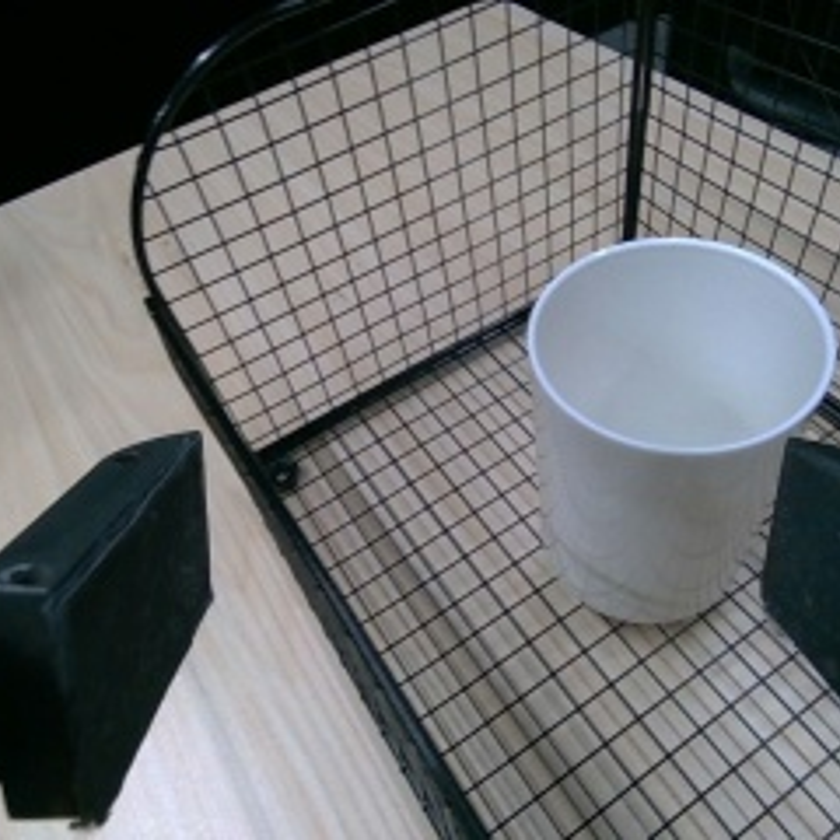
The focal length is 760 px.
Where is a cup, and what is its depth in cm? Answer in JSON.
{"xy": [677, 421], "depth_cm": 25.0}
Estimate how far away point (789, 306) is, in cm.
19.5
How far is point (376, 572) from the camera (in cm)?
28.2
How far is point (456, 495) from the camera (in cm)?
29.9
